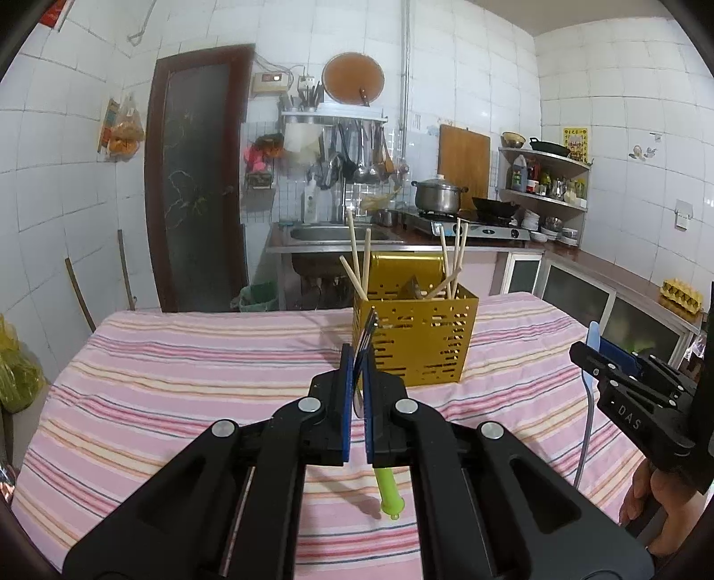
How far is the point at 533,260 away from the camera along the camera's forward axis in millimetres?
1380

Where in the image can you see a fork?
[366,334]

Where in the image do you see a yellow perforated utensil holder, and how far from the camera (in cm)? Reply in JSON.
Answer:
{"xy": [415, 339], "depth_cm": 32.7}

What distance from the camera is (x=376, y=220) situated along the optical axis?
157.4 centimetres

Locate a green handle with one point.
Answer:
(388, 495)

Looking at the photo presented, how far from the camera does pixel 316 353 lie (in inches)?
16.01

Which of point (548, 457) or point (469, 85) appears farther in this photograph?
point (469, 85)

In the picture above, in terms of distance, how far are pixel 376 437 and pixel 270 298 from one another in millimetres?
1503

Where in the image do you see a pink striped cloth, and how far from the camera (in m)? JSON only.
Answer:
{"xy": [178, 379], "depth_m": 0.308}

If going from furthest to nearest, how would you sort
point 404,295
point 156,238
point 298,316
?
1. point 156,238
2. point 298,316
3. point 404,295

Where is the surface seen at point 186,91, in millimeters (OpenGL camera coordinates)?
(-992, 1123, -1078)

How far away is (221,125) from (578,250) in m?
2.47

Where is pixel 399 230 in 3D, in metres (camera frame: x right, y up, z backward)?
(0.225, 0.283, -1.422)

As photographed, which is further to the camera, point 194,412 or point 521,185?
point 521,185

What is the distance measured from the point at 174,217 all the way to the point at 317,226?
35.10 inches

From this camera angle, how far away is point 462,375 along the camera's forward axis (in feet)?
1.20

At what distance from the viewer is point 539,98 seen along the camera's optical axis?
158.3cm

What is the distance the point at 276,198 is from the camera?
1454mm

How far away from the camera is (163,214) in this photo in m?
1.32

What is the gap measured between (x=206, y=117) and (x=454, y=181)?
159.0 cm

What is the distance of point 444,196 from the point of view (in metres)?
1.27

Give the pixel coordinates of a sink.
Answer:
(330,234)
